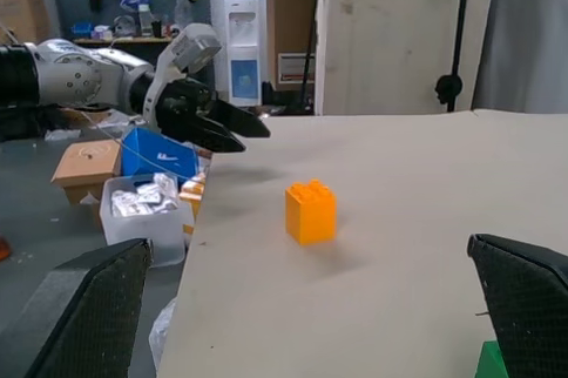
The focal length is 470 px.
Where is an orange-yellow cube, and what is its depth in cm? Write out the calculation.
Location: (311, 202)
Edges: (308, 185), (313, 243)
Size in pixels = sqrt((313 - 308)^2 + (243 - 185)^2) = 58 px
Real size: about 4.6 cm
Depth = focal length * real size / size in pixels = 470 * 4.6 / 58 = 37.3 cm
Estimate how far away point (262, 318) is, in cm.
30.3
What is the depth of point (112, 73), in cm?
45.6
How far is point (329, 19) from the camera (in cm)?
128.1
